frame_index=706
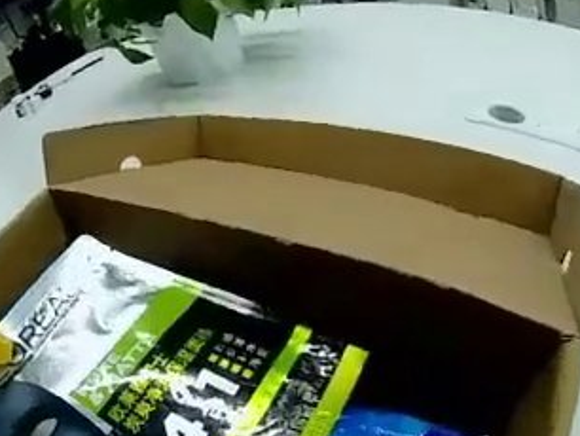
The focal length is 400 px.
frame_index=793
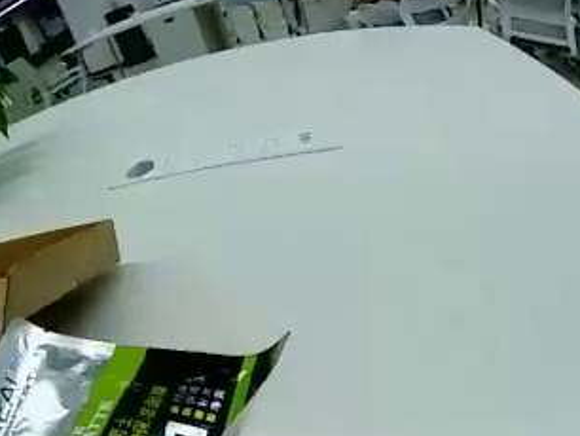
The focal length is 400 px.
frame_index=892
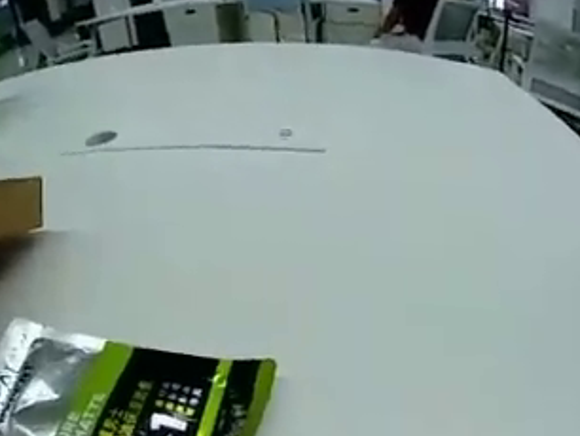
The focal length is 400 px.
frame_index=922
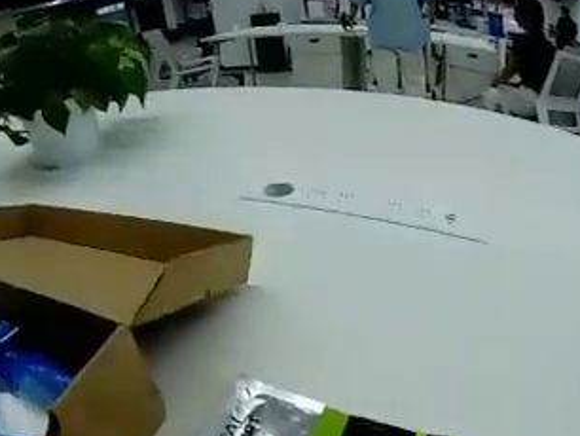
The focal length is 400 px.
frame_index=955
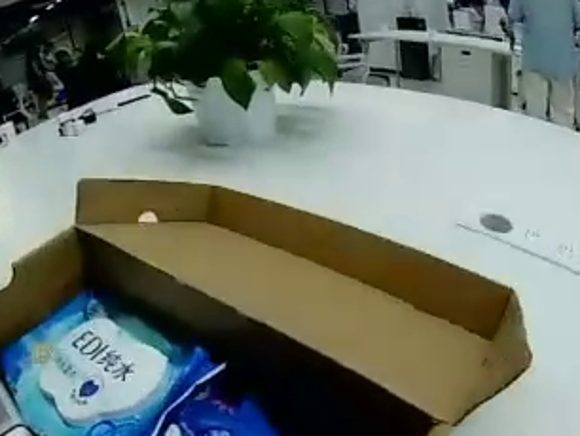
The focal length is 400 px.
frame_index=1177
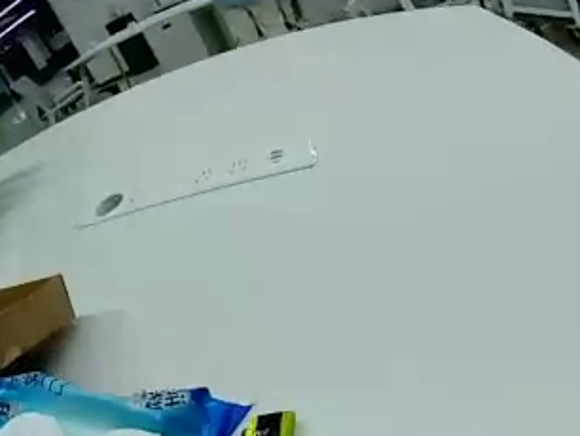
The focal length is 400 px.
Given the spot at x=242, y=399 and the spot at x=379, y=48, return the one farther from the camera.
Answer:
The spot at x=379, y=48
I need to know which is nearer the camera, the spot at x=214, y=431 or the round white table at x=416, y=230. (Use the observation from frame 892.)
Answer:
The spot at x=214, y=431
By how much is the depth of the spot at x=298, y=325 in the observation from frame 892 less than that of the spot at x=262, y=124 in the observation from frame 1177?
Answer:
28.2 cm
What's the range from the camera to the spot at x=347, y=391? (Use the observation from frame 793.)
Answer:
21.6 cm
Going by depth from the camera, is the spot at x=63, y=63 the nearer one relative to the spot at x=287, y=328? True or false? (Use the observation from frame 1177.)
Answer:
False
